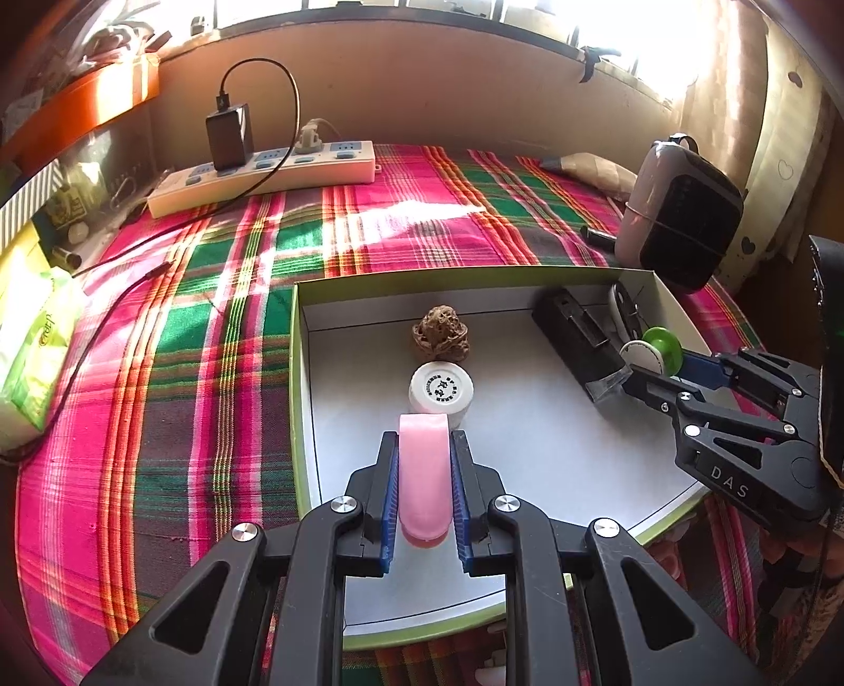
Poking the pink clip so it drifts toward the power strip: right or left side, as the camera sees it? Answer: right
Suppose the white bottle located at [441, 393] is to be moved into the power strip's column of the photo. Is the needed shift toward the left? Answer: yes
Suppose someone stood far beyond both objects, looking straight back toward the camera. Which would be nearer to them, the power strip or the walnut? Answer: the power strip
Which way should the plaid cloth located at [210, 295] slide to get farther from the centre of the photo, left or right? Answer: left
